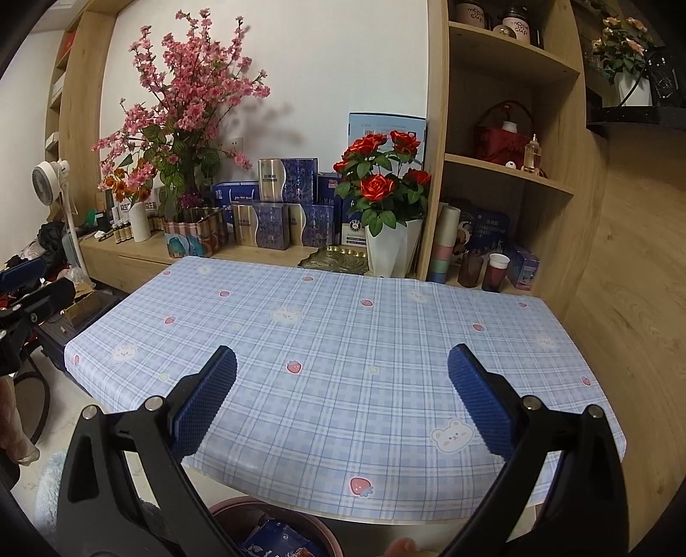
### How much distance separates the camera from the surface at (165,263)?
34.5 inches.

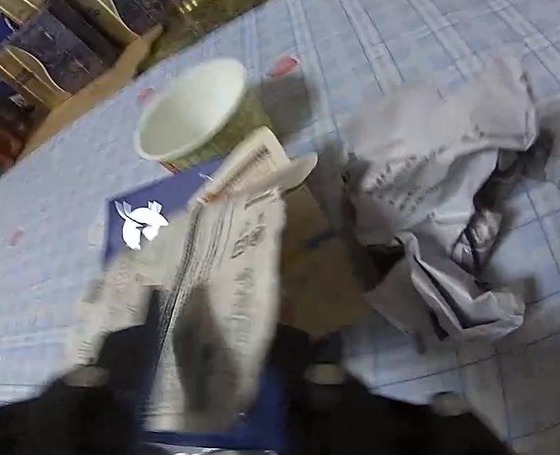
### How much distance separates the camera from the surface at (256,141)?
8.1 inches.

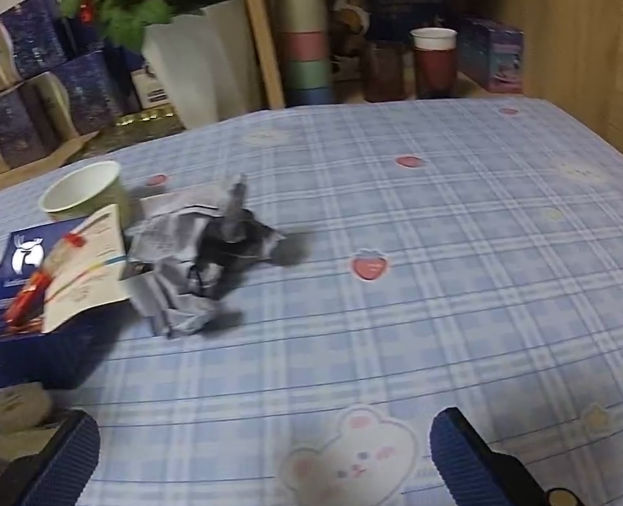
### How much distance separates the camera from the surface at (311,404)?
8.0 inches.

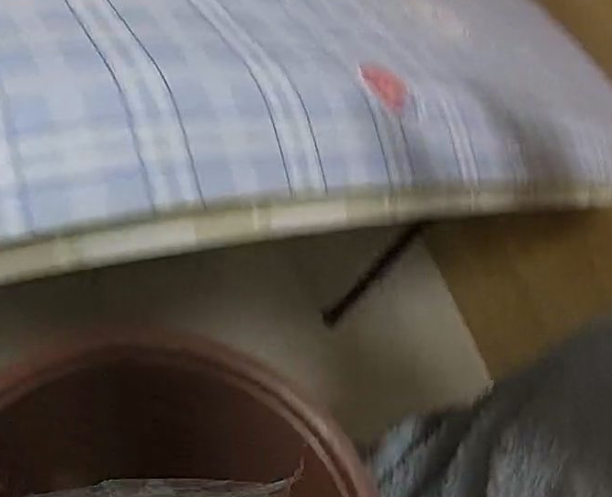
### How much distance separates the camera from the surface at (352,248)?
36.1 inches.

